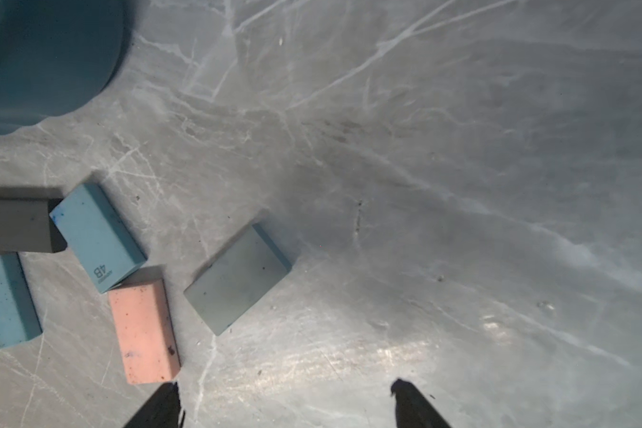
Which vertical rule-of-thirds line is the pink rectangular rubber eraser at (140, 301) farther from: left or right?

right

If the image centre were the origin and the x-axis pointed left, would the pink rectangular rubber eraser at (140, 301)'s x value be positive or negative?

positive

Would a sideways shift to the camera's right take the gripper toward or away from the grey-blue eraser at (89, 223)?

away from

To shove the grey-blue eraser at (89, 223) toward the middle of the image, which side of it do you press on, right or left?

left

